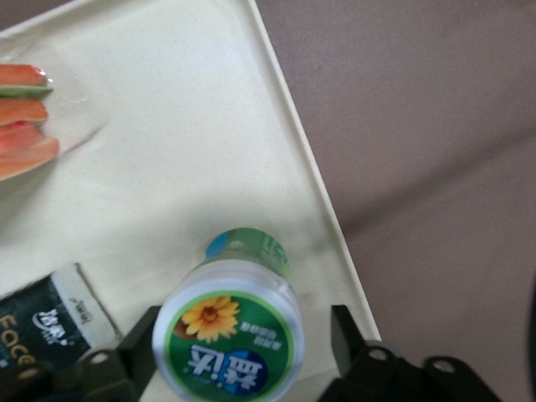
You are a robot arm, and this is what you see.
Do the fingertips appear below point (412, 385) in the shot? No.
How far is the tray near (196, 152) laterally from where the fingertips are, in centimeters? Left 3.3 centimetres.
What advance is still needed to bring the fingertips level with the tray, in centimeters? Around 3.9 centimetres.
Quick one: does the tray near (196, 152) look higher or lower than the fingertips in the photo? Higher.
